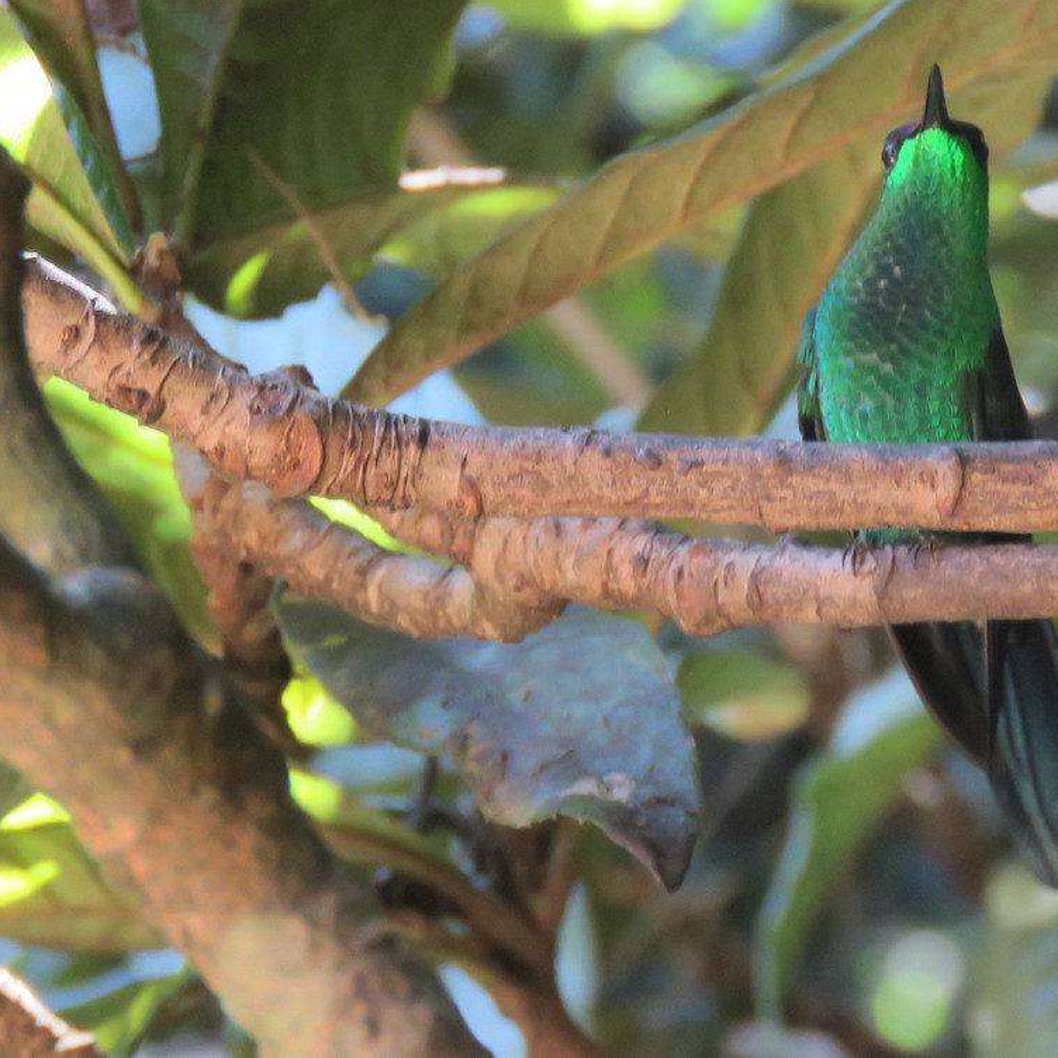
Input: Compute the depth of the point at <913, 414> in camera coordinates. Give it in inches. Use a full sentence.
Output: From where the picture was taken, the point at <913, 414> is about 14.6 in away.
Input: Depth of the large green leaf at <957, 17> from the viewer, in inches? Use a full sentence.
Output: The depth of the large green leaf at <957, 17> is 12.3 in.
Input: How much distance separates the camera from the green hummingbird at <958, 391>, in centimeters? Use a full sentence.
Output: In camera coordinates, the green hummingbird at <958, 391> has a depth of 36.7 cm.
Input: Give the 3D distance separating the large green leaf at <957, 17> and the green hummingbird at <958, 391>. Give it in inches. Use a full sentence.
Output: The Euclidean distance from the large green leaf at <957, 17> to the green hummingbird at <958, 391> measures 2.8 in.
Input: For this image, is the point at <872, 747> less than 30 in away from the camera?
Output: Yes
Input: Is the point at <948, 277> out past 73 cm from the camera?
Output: No
